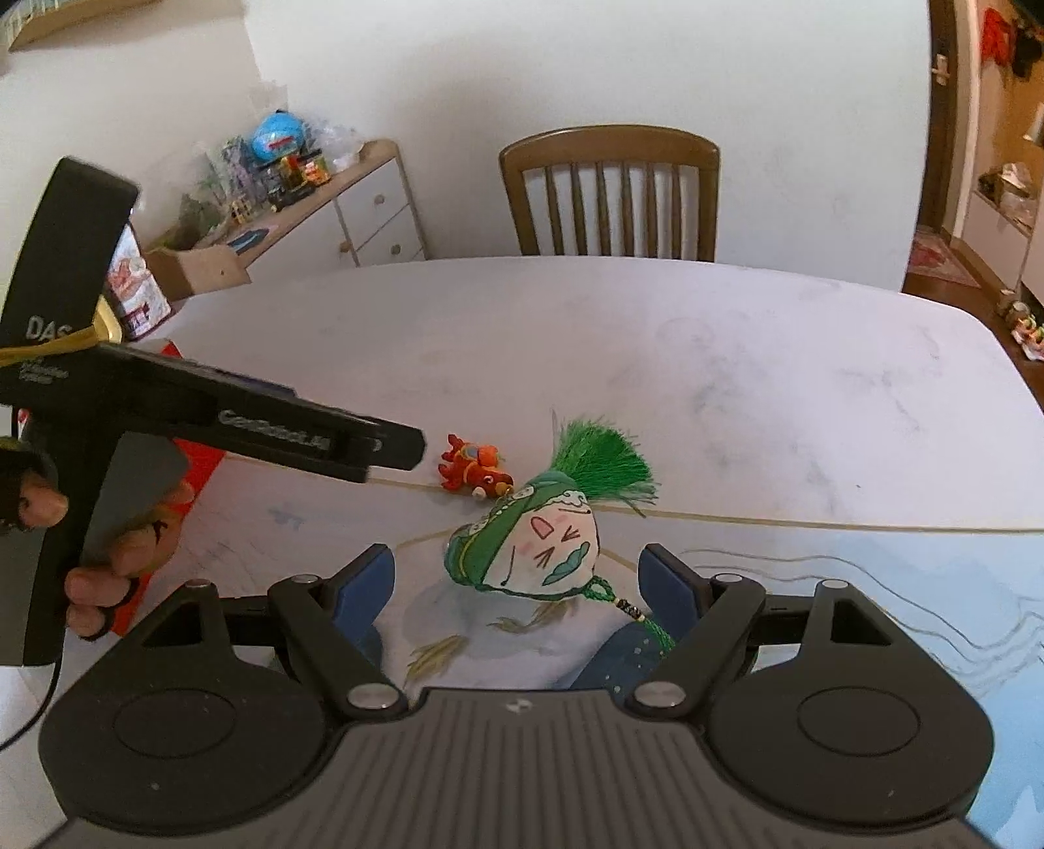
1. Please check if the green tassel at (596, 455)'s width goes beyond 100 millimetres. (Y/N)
N.
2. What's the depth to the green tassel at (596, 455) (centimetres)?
The green tassel at (596, 455) sits about 29.0 centimetres away.
